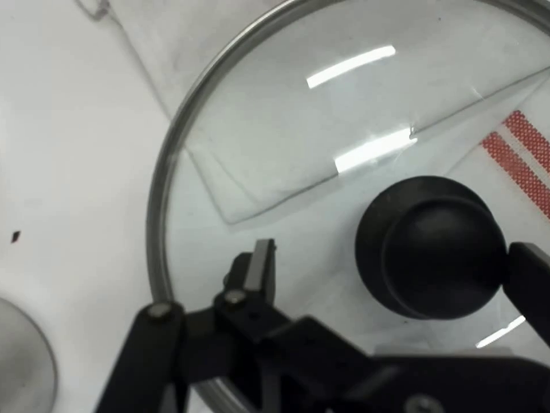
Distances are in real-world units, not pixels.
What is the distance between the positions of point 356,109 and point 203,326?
138 millimetres

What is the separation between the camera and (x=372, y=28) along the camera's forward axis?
206mm

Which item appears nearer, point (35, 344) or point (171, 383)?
point (171, 383)

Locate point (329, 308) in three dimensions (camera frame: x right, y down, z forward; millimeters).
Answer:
(28, 51, 210)

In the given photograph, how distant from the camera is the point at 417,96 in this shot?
0.672 feet

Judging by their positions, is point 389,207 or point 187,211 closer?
point 389,207

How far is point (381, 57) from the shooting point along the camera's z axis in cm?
20.6

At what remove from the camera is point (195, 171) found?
0.216m

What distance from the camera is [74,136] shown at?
0.221m

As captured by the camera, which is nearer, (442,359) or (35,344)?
(442,359)

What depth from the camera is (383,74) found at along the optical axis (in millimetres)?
206

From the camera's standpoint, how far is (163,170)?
0.699 ft

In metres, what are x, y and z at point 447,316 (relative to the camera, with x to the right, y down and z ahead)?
(0.065, 0.042, 0.154)

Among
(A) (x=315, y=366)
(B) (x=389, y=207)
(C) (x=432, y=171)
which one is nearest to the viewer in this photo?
(A) (x=315, y=366)

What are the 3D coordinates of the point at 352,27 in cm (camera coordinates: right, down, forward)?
(3.8, -8.9, 20.6)

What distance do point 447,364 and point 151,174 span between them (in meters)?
0.170

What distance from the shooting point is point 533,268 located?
0.442ft

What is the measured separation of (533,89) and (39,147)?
0.816 feet

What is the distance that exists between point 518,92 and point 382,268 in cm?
12.2

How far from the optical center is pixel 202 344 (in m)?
0.112

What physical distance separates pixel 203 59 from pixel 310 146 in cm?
6.9

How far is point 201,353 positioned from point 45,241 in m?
0.149

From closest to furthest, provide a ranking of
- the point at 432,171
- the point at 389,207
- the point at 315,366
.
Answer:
the point at 315,366, the point at 389,207, the point at 432,171
